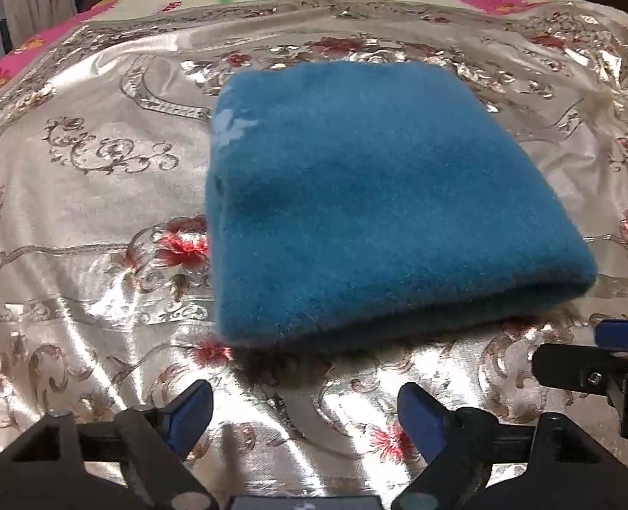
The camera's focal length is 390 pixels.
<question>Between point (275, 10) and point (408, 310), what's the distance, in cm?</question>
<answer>Around 73.8 centimetres, point to point.</answer>
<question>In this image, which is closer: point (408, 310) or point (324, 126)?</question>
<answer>The closer one is point (408, 310).</answer>
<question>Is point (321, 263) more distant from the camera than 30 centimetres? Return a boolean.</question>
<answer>False</answer>
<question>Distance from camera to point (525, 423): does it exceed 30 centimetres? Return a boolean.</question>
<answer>False</answer>
